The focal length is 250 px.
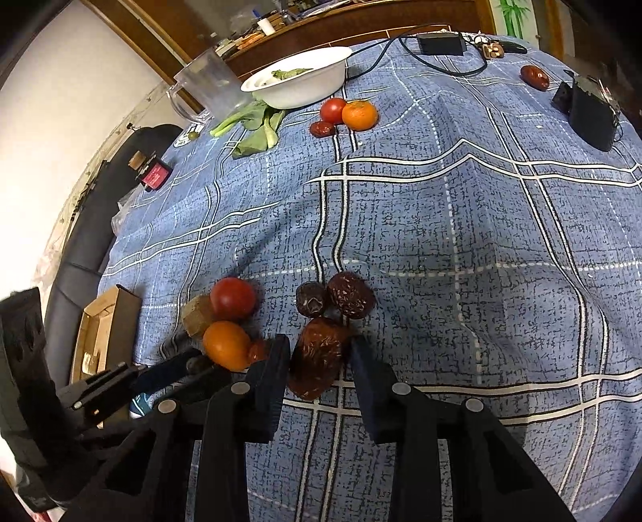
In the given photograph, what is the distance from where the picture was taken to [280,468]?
112 millimetres

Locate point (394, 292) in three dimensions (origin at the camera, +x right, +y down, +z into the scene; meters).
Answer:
(0.040, 0.008, 0.123)

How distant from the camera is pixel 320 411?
0.119 meters

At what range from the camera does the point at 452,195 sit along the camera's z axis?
12.7 cm

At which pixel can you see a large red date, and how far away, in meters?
[316, 361], 0.109 meters

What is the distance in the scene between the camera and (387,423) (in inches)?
2.57

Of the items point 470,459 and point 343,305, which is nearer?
point 470,459

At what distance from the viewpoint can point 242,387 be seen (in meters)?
0.076

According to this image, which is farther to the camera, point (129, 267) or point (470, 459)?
point (129, 267)

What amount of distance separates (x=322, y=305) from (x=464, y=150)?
0.432ft

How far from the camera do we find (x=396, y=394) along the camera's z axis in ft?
0.243

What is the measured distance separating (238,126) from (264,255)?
0.278 m

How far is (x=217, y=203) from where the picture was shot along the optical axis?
245 millimetres

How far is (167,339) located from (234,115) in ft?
1.132

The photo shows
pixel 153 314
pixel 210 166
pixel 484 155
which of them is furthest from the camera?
pixel 210 166

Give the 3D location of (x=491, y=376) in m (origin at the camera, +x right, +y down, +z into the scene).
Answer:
(0.078, 0.045, 0.084)

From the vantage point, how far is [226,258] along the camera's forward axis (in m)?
0.196

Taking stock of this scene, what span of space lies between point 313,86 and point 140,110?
1506mm
